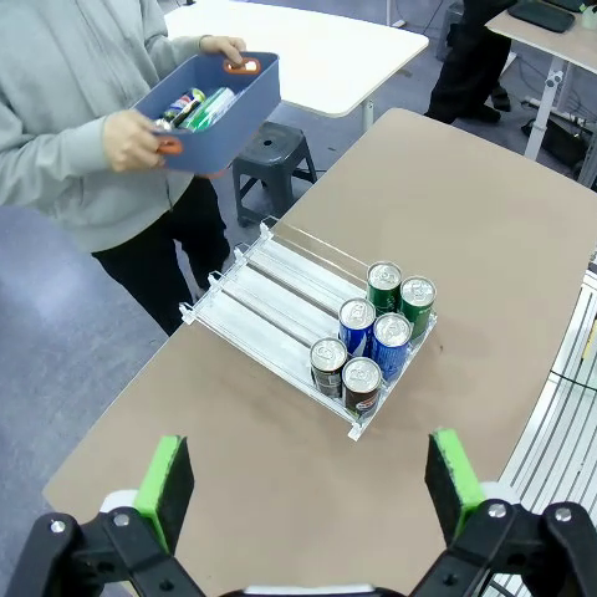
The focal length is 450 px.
1. How wide must the gripper open to fit around the black can at 362,378? Measure in cm. Digits only.
4.8
2. How wide must the gripper open to fit around the green can at 417,291? Measure in cm. Digits only.
4.5
3. The blue-and-white can at 356,314 — depth? Measure in cm. Digits only.
61.5
